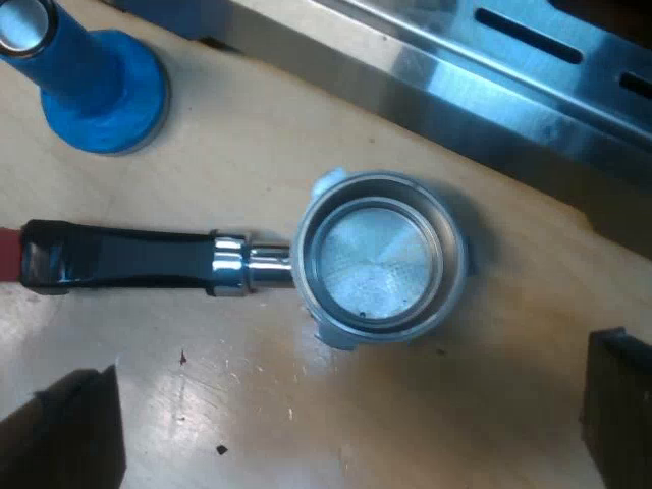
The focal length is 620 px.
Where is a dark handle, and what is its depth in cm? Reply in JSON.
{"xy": [66, 255], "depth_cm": 22.6}
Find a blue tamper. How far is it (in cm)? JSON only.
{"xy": [103, 82], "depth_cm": 22.9}
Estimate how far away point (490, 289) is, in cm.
24.5
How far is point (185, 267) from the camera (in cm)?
22.8
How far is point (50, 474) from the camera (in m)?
0.083
